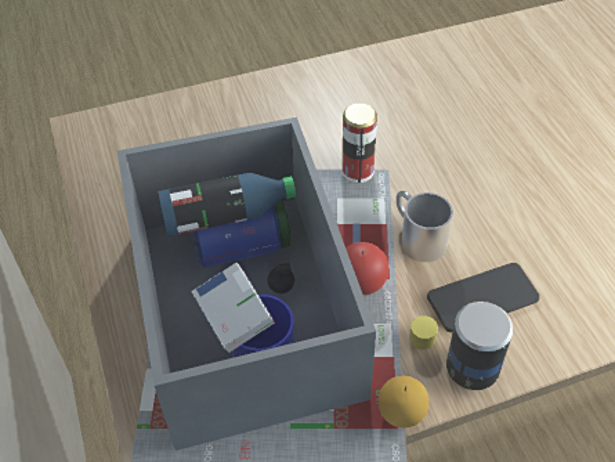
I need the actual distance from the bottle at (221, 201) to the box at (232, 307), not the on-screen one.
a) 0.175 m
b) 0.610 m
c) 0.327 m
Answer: a
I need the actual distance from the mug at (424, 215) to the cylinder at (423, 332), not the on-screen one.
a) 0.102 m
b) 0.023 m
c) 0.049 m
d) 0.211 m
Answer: d
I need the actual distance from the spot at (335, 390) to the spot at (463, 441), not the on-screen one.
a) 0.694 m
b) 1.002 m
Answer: b
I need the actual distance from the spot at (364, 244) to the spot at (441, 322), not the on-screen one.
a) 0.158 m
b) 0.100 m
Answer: a
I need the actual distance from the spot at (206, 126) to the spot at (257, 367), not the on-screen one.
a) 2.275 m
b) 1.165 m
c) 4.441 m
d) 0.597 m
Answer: d
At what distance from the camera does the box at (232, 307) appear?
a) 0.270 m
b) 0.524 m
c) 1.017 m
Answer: c
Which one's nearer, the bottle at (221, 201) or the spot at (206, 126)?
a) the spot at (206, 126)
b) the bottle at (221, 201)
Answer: b
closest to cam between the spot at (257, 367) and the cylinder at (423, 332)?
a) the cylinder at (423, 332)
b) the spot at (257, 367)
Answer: b
